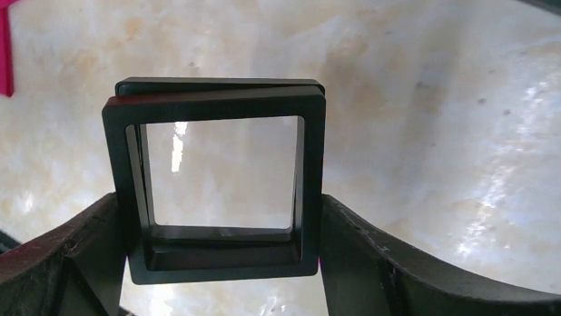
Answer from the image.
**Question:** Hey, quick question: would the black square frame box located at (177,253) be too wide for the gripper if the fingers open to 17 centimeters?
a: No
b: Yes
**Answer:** a

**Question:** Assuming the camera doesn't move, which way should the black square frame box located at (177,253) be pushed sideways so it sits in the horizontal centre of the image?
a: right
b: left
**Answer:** a

